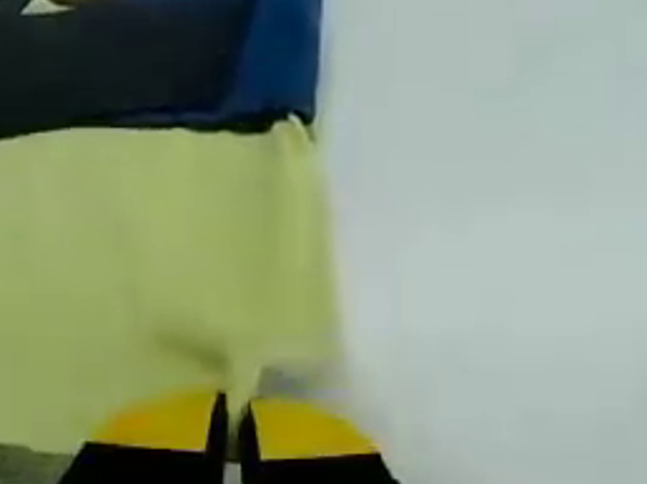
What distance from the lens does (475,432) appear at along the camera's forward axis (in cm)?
20.1

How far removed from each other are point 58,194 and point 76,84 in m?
0.08

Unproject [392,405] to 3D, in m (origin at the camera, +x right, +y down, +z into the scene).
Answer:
(0.030, 0.067, 0.210)

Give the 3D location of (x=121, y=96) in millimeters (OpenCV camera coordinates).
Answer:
(-118, -84, 285)

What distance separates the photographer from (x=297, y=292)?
225mm

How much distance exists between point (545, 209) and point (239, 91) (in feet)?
0.55

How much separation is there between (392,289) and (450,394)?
0.172 feet

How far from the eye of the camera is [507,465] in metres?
0.19

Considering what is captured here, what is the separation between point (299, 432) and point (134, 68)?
0.864ft

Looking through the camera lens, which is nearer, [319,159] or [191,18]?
[319,159]

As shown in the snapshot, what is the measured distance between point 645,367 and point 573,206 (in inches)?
3.26

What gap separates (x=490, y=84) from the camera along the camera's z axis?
263 millimetres

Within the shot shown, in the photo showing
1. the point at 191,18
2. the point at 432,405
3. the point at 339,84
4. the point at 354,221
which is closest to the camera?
the point at 432,405

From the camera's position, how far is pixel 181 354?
0.701 ft

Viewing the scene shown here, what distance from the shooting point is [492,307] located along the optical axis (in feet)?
0.72

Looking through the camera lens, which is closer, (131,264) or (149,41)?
(131,264)

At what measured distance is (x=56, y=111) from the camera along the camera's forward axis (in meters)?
0.29

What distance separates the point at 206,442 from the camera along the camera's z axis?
9.5 centimetres

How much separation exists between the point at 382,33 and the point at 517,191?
0.395ft

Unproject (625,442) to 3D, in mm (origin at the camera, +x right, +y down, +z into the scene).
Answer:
(131, 89, 188)

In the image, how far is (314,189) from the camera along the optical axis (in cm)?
24.9

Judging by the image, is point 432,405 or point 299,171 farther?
point 299,171

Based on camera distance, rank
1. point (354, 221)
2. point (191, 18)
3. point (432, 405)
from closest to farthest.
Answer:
point (432, 405) < point (354, 221) < point (191, 18)
